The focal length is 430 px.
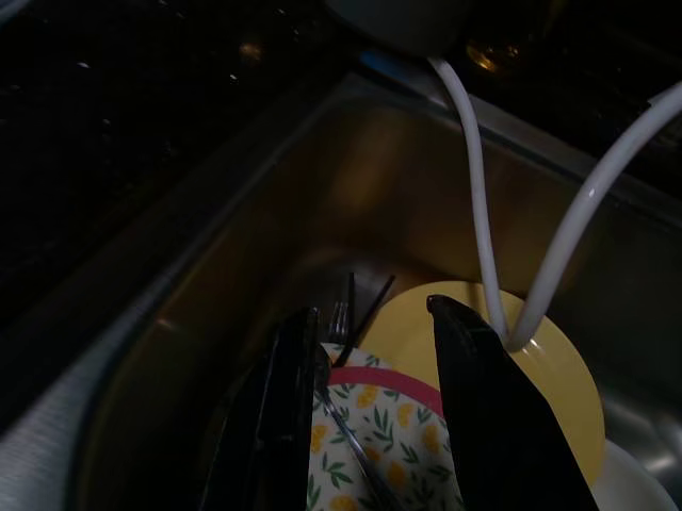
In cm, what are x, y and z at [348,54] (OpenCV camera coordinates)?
(0.7, -14.1, 31.8)

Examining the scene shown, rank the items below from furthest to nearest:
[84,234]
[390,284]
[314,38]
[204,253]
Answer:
[390,284], [314,38], [204,253], [84,234]

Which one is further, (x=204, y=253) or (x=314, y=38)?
(x=314, y=38)

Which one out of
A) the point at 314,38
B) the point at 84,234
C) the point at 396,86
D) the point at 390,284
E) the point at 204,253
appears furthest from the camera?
the point at 390,284

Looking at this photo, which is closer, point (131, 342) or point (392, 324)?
point (131, 342)

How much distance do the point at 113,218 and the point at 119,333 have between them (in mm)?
37

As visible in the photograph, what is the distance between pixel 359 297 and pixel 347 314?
25mm

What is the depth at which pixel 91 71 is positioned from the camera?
0.535 ft

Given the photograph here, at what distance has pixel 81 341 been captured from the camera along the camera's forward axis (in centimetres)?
12.4

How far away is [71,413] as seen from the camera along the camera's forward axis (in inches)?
4.60

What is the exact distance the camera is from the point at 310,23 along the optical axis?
284 mm

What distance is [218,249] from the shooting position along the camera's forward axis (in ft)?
0.629

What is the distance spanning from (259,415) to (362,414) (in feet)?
0.878

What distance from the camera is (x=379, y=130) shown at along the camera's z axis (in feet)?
1.083

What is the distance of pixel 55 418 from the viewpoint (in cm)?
11.3

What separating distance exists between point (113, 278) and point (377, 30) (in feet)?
0.809

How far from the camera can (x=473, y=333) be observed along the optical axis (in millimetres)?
91

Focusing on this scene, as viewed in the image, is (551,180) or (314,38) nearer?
(314,38)

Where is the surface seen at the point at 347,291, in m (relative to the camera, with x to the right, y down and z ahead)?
(0.008, 0.045, 0.419)

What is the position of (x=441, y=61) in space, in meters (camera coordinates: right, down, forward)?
(0.077, -0.139, 0.325)

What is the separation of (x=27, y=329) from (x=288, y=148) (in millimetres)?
168

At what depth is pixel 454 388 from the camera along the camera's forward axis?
0.091 m

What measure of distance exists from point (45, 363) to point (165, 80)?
0.120 metres
